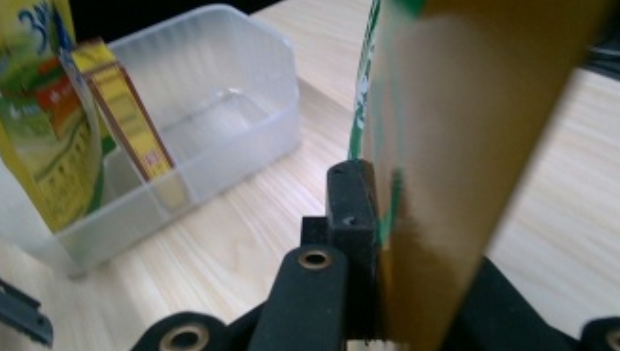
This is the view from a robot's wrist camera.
The yellow pouch near (17, 78): less than 40 centimetres from camera? Answer yes or no.
Answer:
Yes.
Is it the case that the point at (110, 119) lies farther from the camera than the point at (307, 117)? Answer yes or no.
Answer:
No.
How far does the small packet near (123, 110) lie from the point of view of this shot? I need it in cm. No need to be exact. Don't use digits.
Answer:
Twenty-seven centimetres.
Tell me the distance from the viewpoint to the point at (343, 80). I need it in cm. No need to be exact. Don't use digits.
Answer:
Forty-three centimetres.
What's the depth of the point at (229, 285) in this frame? I need it in cm. No need to be exact. Don't use digits.
Answer:
Twenty-eight centimetres.
From the viewpoint of this shot, is the point at (428, 66) under 10 centimetres away? Answer yes or no.
Answer:
Yes.
What's the camera's distance to the point at (29, 34)? I need it in cm. No need to be exact. Don't use digits.
Answer:
Twenty-four centimetres.
Measure how far the small packet near (123, 110) and the yellow pouch near (17, 78) are from each other. I need it in cm. No need to be exact. Don't use digits.
Answer:
Six centimetres.
